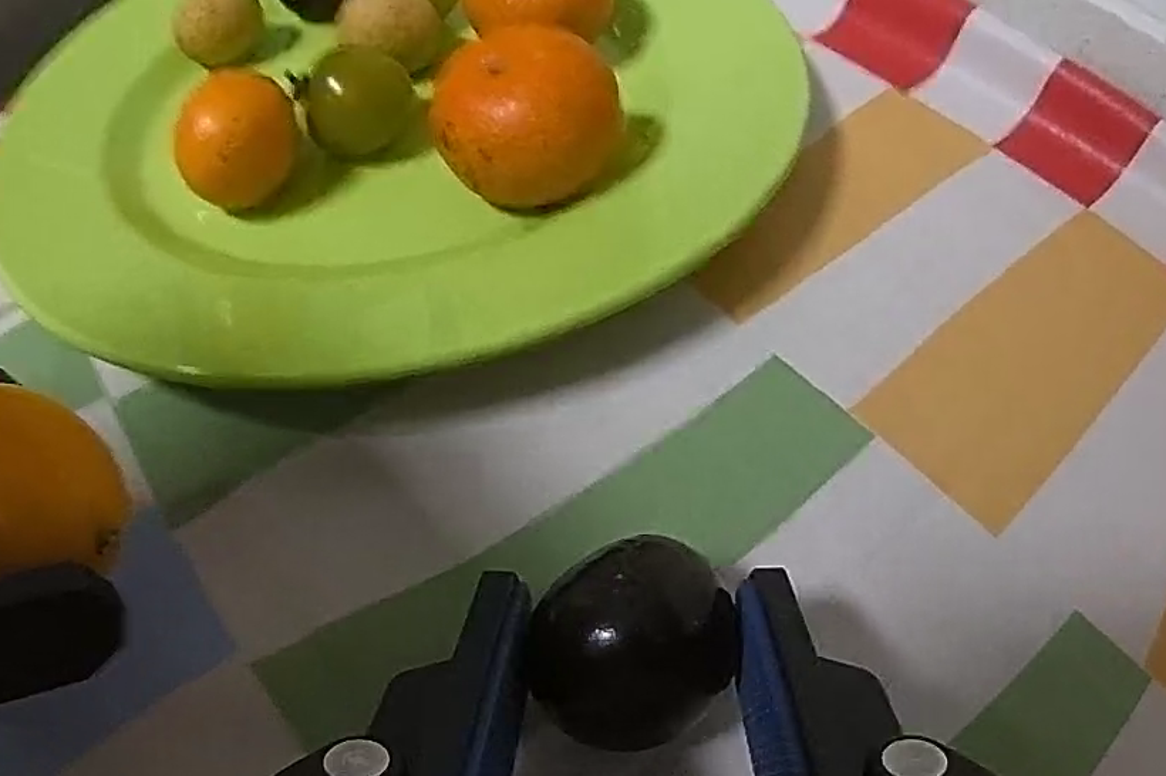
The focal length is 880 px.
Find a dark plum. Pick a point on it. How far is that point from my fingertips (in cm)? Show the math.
Where the fingertips would meet: pixel (639, 602), depth ≈ 12.9 cm
Dark plum: pixel (634, 643), depth ≈ 10.6 cm
Forward = object depth - fingertip depth = 10.6 - 12.9 = -2.3 cm
Right of the fingertips ≈ -0.1 cm
Down from the fingertips ≈ -0.1 cm
Total distance = sqrt(forward^2 + right^2 + down^2) = sqrt((-2.3)^2 + (-0.1)^2 + (-0.1)^2) = 2.3 cm
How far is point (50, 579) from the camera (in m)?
0.09
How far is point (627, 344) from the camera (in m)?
0.17
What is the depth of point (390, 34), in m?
0.21
